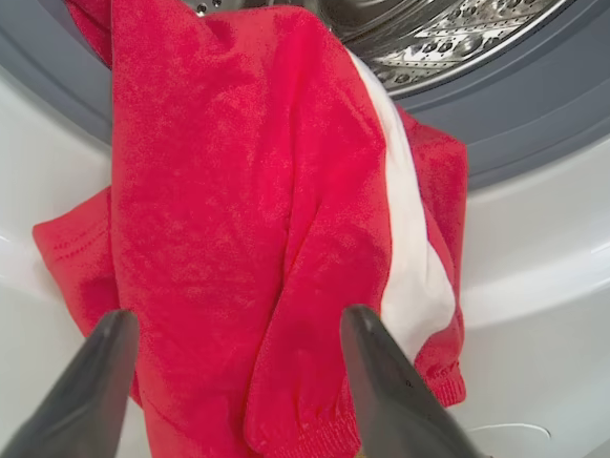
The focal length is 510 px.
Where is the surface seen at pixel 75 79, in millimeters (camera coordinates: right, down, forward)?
(-104, -68, 227)

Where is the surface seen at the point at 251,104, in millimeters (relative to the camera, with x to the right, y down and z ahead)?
(-23, -52, 221)

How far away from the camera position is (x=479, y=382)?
33.0 cm

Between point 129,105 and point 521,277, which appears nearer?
point 129,105

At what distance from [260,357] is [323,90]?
12.2cm

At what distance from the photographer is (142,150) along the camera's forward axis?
0.22m

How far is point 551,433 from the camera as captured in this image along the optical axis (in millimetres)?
366

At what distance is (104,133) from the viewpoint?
241 mm

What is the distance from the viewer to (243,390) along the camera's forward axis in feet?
0.82

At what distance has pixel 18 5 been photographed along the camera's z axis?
0.20 m

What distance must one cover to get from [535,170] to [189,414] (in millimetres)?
203

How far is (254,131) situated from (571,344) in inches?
8.93

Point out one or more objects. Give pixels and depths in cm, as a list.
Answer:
- clothes (224, 183): 22.1 cm

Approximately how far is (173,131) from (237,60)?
4.0 centimetres

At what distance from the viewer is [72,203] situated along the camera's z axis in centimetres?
25.2

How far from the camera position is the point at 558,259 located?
28.3 centimetres
